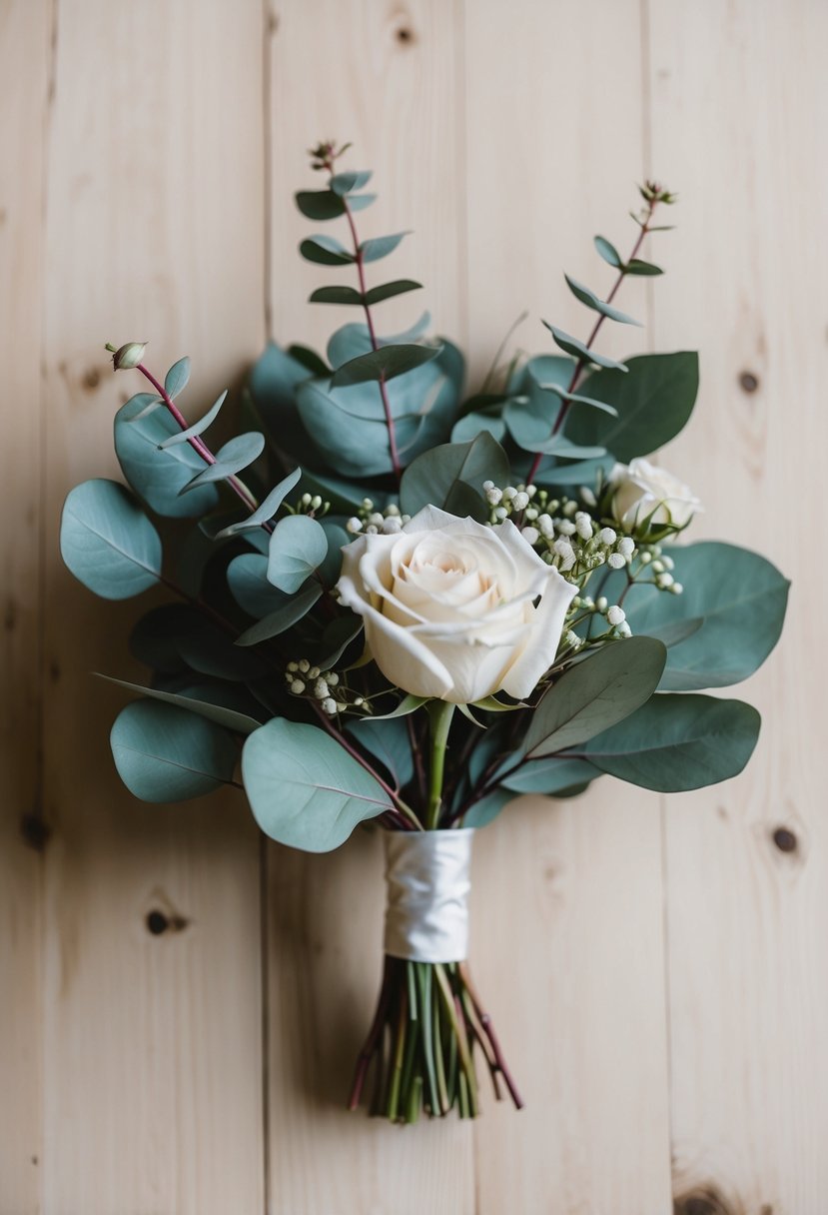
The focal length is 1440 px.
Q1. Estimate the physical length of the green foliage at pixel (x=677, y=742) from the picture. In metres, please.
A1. 0.065 metres

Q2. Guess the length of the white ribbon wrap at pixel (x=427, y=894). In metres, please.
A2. 0.050 metres

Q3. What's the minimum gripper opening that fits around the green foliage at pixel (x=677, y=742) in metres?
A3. 0.036 metres

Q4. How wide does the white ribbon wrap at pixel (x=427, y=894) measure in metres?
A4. 0.031 metres

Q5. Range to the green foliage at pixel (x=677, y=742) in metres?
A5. 0.538 metres

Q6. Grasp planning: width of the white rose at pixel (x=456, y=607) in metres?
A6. 0.075 metres

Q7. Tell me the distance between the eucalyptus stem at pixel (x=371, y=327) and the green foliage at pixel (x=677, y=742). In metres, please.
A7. 0.194 metres

